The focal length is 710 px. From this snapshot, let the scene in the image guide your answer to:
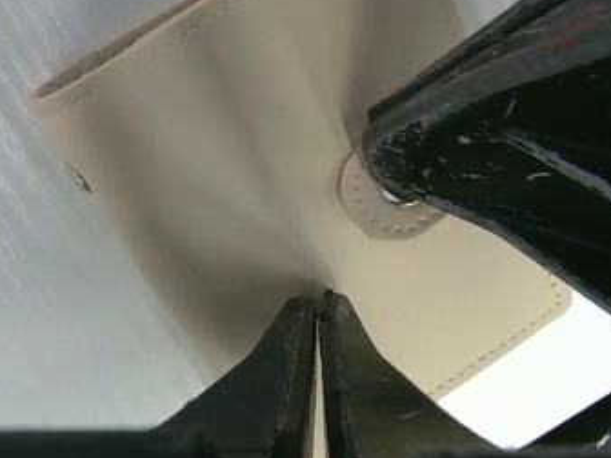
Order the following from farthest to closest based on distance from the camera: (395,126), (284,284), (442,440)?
1. (284,284)
2. (395,126)
3. (442,440)

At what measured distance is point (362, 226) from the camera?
146mm

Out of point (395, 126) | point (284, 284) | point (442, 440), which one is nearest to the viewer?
point (442, 440)

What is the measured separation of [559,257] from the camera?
0.113 metres

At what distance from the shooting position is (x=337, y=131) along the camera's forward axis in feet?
0.449

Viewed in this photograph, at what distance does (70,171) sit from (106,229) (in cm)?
1.4

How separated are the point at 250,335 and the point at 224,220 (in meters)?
0.026

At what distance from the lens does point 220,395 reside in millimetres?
91

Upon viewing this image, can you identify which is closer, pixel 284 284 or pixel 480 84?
pixel 480 84

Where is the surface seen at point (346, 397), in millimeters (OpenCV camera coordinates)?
(5, 21, 90)

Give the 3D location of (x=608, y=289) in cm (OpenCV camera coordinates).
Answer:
(4.6, 0.9, 10.8)

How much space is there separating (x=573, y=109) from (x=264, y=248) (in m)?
0.065

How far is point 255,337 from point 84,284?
36 mm

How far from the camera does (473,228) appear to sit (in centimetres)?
15.9

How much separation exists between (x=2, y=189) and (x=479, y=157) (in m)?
0.086

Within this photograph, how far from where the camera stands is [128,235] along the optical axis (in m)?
0.127

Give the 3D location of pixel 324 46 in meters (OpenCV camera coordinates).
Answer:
(0.004, -0.034, 0.130)

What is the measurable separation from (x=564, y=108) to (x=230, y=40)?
0.189 feet

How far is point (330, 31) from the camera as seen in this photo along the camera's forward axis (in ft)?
0.424

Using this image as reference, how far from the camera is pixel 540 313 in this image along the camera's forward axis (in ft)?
0.576

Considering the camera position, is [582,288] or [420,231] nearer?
[582,288]

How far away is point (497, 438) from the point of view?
20.1cm
